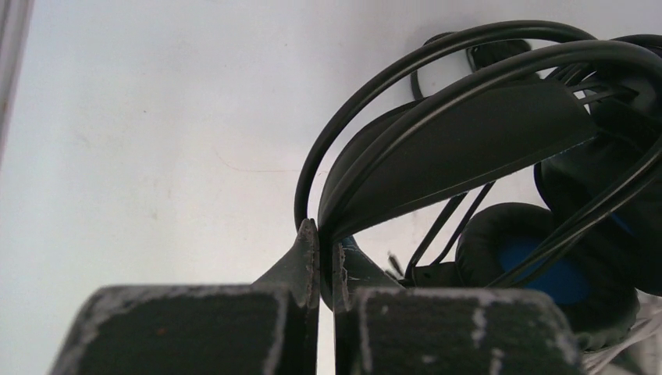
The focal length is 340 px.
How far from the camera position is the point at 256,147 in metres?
0.432

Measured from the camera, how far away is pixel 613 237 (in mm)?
193

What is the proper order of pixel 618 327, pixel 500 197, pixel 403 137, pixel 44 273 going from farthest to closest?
pixel 500 197
pixel 44 273
pixel 618 327
pixel 403 137

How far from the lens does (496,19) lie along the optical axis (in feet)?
1.694

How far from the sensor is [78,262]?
38.2cm

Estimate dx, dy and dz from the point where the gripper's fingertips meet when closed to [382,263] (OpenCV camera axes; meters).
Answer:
(0.068, 0.081, 0.292)

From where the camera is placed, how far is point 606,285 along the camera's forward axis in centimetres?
19.8

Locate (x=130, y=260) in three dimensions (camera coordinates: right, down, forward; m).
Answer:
(-0.238, 0.085, 0.391)

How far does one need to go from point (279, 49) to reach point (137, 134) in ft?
0.698

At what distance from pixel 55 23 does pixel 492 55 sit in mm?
570

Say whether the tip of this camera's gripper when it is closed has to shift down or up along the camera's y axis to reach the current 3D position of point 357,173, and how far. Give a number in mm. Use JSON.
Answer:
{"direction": "up", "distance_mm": 22}

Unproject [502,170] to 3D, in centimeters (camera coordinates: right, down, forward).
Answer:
(5.5, -0.6, 10.9)

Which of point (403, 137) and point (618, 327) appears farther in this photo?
point (618, 327)

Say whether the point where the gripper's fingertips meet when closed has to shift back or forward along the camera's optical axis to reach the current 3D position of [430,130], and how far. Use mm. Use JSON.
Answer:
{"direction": "back", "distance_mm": 33}

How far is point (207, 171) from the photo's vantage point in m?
0.418

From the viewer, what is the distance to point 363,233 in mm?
442

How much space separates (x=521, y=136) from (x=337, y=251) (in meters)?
0.072

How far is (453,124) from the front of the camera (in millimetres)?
116

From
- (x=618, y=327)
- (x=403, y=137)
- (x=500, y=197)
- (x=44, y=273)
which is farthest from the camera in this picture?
(x=500, y=197)

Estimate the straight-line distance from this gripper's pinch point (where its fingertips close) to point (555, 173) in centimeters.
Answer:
14.3

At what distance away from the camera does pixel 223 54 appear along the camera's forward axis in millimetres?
440

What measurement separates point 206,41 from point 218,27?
2.5 cm

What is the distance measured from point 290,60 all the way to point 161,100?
17.4cm

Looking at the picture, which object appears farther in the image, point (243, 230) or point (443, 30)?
point (443, 30)

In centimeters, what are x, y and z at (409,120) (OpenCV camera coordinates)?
(2.4, -2.2, 10.8)

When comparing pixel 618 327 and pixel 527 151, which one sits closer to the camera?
pixel 527 151

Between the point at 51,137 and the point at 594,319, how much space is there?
1.773ft
